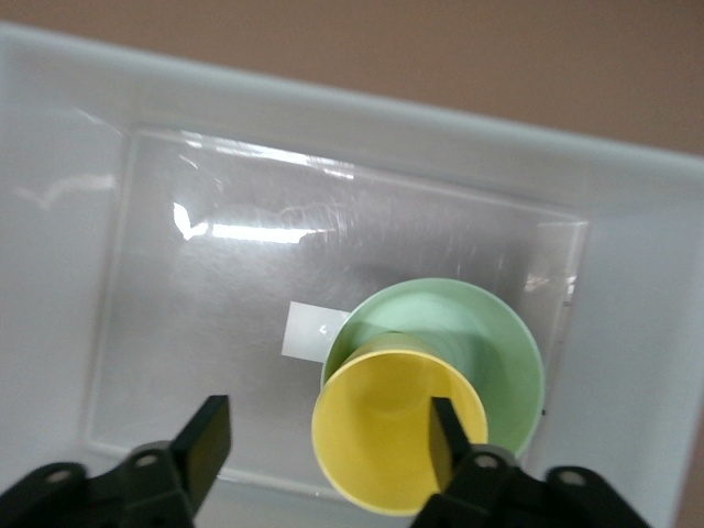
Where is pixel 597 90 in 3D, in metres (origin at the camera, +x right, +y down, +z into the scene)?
(0.152, -0.111, 0.264)

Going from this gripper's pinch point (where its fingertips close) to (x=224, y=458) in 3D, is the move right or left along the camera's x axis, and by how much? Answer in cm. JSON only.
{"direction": "left", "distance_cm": 3.6}

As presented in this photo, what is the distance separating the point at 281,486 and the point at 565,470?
22.5 cm

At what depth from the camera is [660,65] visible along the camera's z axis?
26.3 cm

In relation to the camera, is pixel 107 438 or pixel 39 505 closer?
pixel 39 505

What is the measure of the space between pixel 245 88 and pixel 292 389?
184mm

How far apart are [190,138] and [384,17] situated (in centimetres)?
14.2

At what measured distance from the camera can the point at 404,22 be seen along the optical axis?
0.861 feet

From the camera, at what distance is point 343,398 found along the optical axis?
0.249 meters

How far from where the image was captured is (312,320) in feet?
0.898

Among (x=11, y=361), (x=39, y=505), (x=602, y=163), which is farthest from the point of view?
(x=11, y=361)

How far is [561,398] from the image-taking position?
267mm

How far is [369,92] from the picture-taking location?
265 millimetres

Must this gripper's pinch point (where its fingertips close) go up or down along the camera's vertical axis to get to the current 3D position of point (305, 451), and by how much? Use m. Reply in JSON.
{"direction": "down", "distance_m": 0.058}

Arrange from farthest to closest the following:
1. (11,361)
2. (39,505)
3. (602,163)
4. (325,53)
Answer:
1. (325,53)
2. (11,361)
3. (602,163)
4. (39,505)

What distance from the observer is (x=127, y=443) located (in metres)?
0.280

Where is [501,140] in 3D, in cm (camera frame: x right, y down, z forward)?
(6.1, -5.4, 17.8)

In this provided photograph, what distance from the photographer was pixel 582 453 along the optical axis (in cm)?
24.4

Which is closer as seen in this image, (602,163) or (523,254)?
(602,163)

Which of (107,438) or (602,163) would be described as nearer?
(602,163)

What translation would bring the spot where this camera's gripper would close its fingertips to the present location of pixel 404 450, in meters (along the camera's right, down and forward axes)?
(0.037, 0.037, 0.069)

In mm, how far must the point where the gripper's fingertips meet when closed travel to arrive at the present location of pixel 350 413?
86

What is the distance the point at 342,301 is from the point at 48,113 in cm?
18.3

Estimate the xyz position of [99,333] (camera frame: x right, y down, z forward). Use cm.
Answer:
(-16.6, 4.2, 27.4)

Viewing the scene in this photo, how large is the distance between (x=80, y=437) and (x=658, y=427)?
1.084ft

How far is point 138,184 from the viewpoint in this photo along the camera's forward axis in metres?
0.268

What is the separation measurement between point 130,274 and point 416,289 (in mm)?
183
